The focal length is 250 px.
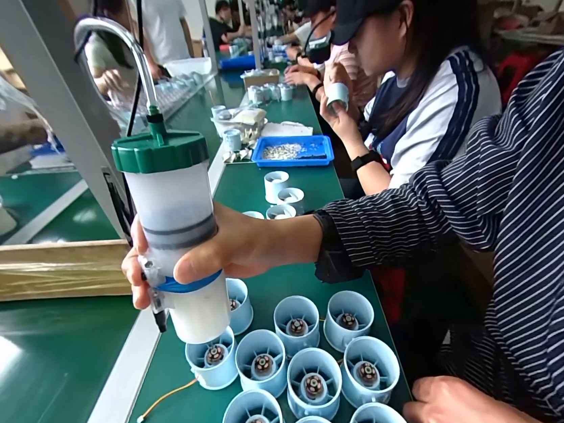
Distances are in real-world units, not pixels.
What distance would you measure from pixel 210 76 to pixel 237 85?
0.752ft

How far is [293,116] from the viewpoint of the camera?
1229 millimetres

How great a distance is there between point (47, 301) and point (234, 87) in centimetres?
216.3

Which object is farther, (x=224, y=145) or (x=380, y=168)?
(x=224, y=145)

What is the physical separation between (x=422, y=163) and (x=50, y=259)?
2.039ft

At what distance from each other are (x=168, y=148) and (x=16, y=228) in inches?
26.53

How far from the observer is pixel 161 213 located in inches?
6.84

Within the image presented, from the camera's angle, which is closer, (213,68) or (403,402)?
(403,402)

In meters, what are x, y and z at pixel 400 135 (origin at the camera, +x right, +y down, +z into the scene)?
(0.249, -0.159, 0.532)

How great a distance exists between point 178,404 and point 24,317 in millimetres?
360

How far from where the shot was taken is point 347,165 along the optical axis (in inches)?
40.76

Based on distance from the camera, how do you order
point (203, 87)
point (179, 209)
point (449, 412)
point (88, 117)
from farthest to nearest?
point (203, 87) → point (88, 117) → point (449, 412) → point (179, 209)

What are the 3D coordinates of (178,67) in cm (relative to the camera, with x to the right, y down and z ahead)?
(-94.4, -130.6, 229.5)

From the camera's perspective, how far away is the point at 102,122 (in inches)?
9.87

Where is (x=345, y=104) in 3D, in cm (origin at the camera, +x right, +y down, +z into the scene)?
(15.2, -25.6, 60.6)

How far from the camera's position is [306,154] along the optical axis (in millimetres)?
736

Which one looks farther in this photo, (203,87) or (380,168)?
(203,87)

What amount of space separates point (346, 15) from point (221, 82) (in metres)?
1.921

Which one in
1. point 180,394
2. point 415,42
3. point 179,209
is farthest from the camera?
point 415,42

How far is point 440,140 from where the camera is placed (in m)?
0.461

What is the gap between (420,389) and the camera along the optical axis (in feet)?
0.789

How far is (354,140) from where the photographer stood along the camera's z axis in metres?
0.601

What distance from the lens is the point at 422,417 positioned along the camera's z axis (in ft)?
0.712
